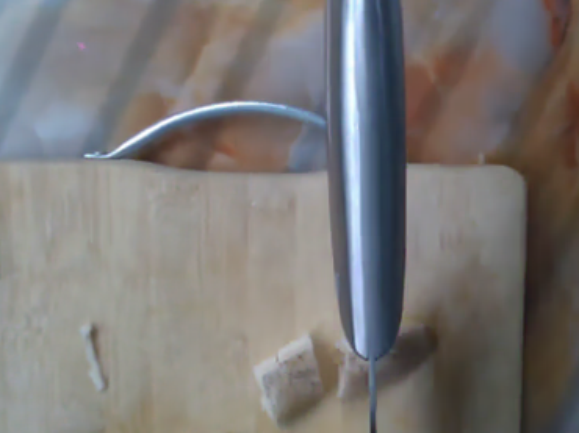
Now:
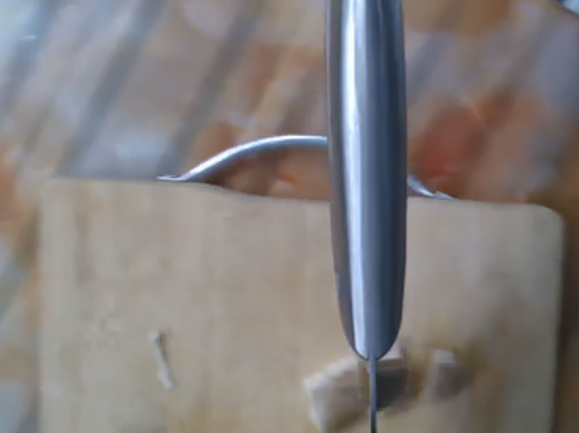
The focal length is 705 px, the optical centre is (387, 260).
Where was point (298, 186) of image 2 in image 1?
[239, 158]
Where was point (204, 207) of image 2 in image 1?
[135, 185]
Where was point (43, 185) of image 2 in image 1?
out of view
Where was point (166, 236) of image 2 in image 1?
[94, 220]
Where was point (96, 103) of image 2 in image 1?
[7, 78]
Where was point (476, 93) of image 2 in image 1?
[425, 48]
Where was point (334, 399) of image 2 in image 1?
[287, 386]
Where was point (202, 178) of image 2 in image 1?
[133, 154]
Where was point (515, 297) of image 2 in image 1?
[479, 265]
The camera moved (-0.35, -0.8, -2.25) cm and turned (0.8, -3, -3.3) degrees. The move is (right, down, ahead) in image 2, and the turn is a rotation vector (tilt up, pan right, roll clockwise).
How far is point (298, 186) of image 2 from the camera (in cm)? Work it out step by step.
In image 1: (239, 158)
Lens distortion: small
Without the rotation = (239, 158) rotated by (-0.8, 3, 3.3) degrees = (283, 162)
Disparity in y = 162 - 186 = -24 px
Pixels from centre = 162 - 260 = -98 px
Depth = (focal length × move down - pixels from centre × move ahead) / disparity = (705 × (-0.8) - (-98) × (-2.25)) / (-24) = (-564 - 220.5) / (-24) = -784.5 / (-24) = 32.7 cm
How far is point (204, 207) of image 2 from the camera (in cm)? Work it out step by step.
In image 1: (135, 185)
Lens distortion: small
Without the rotation = (135, 185) rotated by (-0.8, 3, 3.3) degrees = (181, 183)
Disparity in y = 183 - 207 = -24 px
Pixels from centre = 183 - 260 = -77 px
Depth = (focal length × move down - pixels from centre × move ahead) / disparity = (705 × (-0.8) - (-77) × (-2.25)) / (-24) = (-564 - 173.25) / (-24) = -737.25 / (-24) = 30.7 cm
